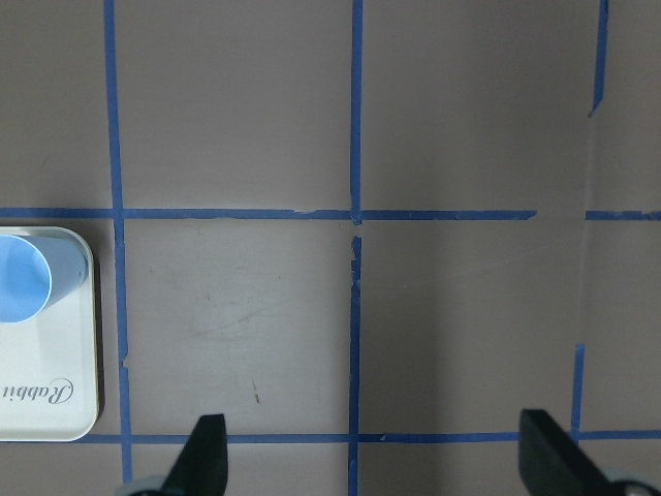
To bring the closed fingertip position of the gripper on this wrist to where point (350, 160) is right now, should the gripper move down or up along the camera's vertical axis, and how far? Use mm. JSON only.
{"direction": "up", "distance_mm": 148}

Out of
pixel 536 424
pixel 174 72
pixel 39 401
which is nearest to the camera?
pixel 536 424

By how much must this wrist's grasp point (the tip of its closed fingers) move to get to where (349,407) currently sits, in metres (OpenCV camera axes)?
(0.005, 0.112, 0.354)

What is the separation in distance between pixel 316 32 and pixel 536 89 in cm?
22.8

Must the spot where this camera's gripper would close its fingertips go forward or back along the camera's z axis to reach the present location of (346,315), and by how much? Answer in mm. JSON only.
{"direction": "forward", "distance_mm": 343}

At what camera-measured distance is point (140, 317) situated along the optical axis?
0.50m

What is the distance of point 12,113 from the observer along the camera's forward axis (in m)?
0.47

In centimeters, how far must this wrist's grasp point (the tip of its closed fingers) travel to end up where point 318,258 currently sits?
34.0

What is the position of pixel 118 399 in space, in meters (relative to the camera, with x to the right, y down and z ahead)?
(-0.228, 0.158, 0.507)

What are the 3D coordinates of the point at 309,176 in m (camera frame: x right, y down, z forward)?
(-0.024, -0.075, 0.486)

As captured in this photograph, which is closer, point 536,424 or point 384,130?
point 536,424

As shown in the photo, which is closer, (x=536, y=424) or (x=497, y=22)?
(x=536, y=424)

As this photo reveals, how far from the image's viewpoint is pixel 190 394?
0.51 metres

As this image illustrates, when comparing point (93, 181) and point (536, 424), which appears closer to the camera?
point (536, 424)

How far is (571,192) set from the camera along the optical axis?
495 mm

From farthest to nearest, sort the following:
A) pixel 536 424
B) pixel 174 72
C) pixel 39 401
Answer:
pixel 39 401, pixel 174 72, pixel 536 424

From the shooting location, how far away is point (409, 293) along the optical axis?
0.50 meters

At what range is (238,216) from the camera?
48.9 centimetres

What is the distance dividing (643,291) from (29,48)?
2.210ft

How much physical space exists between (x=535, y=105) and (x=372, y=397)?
34.6cm

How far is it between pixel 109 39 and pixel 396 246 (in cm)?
34.9

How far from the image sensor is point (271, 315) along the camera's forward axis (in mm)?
501

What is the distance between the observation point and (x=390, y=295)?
502 millimetres

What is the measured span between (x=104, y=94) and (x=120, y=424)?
0.34m

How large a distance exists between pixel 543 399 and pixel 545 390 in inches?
0.42

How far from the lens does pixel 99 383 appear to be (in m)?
0.50

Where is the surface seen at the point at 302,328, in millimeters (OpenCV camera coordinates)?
(-33, 82, 503)
